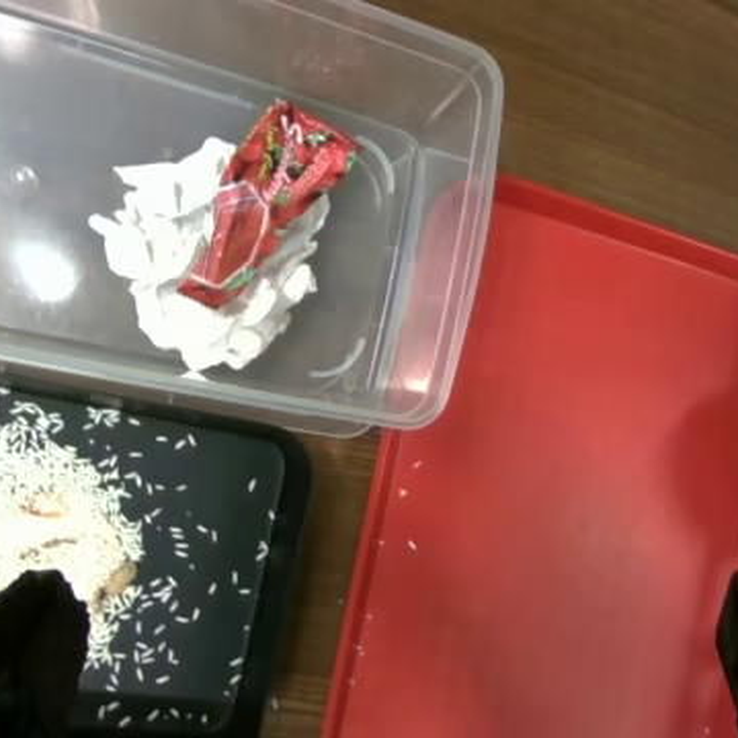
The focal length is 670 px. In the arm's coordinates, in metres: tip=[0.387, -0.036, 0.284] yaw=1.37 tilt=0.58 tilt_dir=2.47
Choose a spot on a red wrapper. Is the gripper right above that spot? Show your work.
Red wrapper: at (294, 156)
Going straight down, the gripper lands at: (249, 458)
Offset right in the picture ~ 0.018 m
Offset up in the picture ~ 0.166 m
Picture right, in the arm's axes = (cos(yaw), sin(yaw)) = (cos(1.37), sin(1.37)) = (0.199, 0.980)
Picture up, in the arm's axes = (-sin(yaw), cos(yaw)) = (-0.980, 0.199)
Move = offset right * picture right + offset up * picture up = 0.018 * (0.199, 0.980) + 0.166 * (-0.980, 0.199) = (-0.159, 0.051) m
Goal = tip + move = (0.387, -0.036) + (-0.159, 0.051) = (0.228, 0.015) m
Length of the move = sqrt((-0.159)**2 + 0.051**2) = 0.167 m
Lined up (within 0.02 m)? 0.167 >= 0.02, so no
